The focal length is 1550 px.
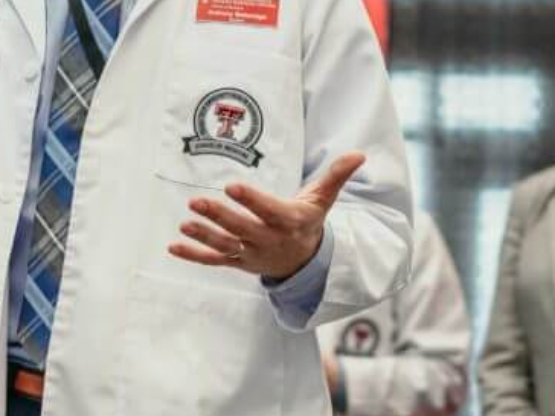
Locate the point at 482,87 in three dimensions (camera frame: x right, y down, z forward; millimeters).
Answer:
(601, -353, 4507)

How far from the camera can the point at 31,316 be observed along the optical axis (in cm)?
147

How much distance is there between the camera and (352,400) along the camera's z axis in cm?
315

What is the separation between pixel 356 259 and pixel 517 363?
5.43 ft

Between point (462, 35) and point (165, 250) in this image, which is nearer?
point (165, 250)

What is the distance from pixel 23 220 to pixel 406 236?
0.36 metres

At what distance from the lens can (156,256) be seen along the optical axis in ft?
4.70

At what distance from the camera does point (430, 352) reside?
3305 millimetres

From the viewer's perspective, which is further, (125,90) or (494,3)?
(494,3)

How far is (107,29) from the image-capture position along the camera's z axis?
1540 millimetres

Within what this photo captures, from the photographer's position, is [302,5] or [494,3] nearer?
[302,5]

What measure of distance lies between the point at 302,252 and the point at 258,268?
4 centimetres

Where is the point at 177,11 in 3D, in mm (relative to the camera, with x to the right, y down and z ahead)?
(-97, -191, 1513)

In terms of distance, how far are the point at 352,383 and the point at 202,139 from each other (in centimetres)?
175

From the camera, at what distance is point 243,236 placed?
51.4 inches

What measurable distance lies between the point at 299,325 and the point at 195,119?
22 centimetres

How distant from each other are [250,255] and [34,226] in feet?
0.87

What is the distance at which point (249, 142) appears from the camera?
1.47 meters

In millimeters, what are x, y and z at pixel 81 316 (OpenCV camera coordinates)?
(-174, 96, 1417)

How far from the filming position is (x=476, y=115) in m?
4.50

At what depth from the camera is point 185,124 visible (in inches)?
57.9
